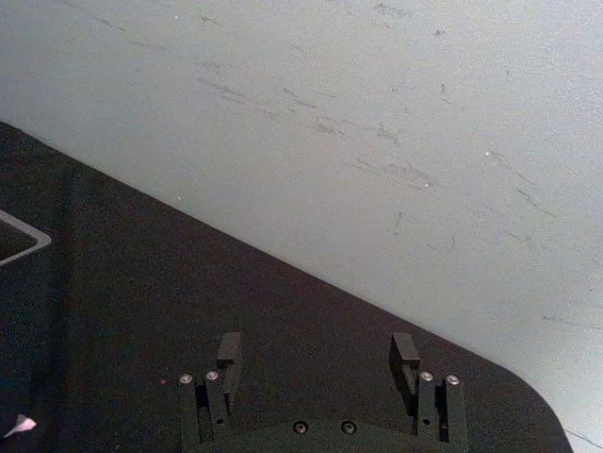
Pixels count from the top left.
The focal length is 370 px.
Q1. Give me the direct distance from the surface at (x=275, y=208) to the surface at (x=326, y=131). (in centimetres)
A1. The vector from the surface at (x=275, y=208) to the surface at (x=326, y=131) has a length of 10.8 centimetres.

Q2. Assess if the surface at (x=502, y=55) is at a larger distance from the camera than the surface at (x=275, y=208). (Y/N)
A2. N

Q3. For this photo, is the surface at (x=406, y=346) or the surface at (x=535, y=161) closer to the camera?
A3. Of the surface at (x=406, y=346) and the surface at (x=535, y=161), the camera is closer to the surface at (x=406, y=346).

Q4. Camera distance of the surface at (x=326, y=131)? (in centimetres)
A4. From the lens, the surface at (x=326, y=131) is about 39.3 centimetres away.

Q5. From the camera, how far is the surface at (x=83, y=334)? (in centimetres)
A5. The estimated depth of the surface at (x=83, y=334) from the camera is 27.8 centimetres.

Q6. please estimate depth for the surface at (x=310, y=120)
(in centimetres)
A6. The surface at (x=310, y=120) sits 39.3 centimetres from the camera.

